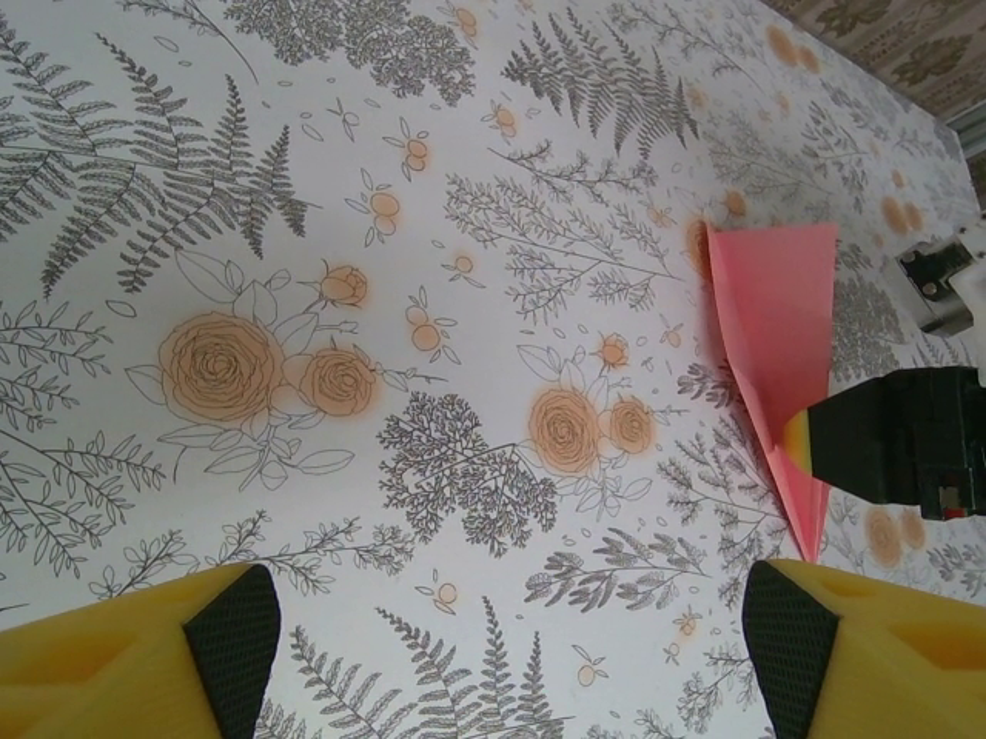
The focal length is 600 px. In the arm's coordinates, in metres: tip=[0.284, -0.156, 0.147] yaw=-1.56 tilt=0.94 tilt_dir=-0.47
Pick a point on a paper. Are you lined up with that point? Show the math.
Paper: pixel (772, 273)
Where the gripper would land if lowered straight down: (296, 591)
Gap right in the image ≈ 0.244 m
Gap up in the image ≈ 0.169 m
Image right, in the arm's axes = (cos(yaw), sin(yaw)) = (cos(-1.56), sin(-1.56)) = (0.011, -1.000)
Image up, in the arm's axes = (-sin(yaw), cos(yaw)) = (1.000, 0.011)
Move = gap right * image right + gap up * image up = 0.244 * (0.011, -1.000) + 0.169 * (1.000, 0.011) = (0.172, -0.242) m
Goal = tip + move = (0.284, -0.156) + (0.172, -0.242) = (0.456, -0.398) m
Length of the move = sqrt(0.172^2 + (-0.242)^2) = 0.297 m
Lined up (within 0.02 m)? 0.297 >= 0.02, so no
